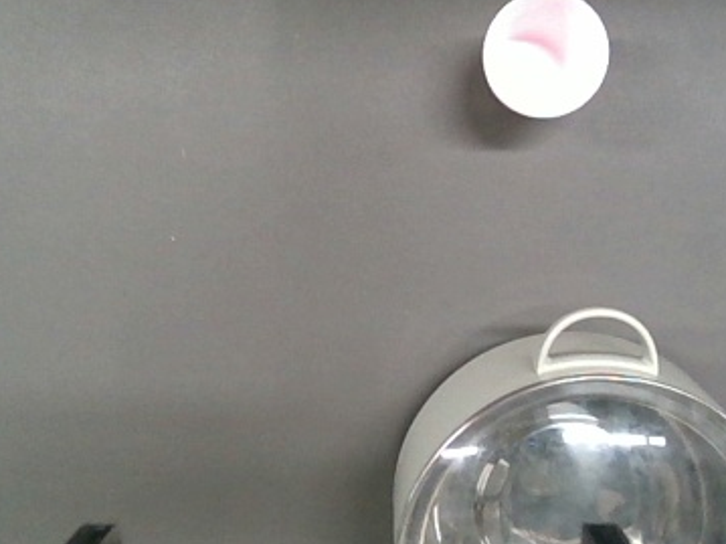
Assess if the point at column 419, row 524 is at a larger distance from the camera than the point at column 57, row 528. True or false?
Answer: false
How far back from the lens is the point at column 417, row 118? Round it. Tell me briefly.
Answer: Approximately 56 cm.
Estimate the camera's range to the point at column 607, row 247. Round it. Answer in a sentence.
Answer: That's 57 cm.
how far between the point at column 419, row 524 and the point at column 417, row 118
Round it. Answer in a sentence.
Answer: I get 28 cm.
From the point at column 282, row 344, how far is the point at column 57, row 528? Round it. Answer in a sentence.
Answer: I'd say 23 cm.
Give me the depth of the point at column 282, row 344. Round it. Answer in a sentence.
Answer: The point at column 282, row 344 sits about 59 cm away.
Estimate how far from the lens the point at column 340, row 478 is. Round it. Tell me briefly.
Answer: Roughly 59 cm from the viewpoint.
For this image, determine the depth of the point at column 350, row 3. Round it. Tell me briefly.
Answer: 56 cm or so.
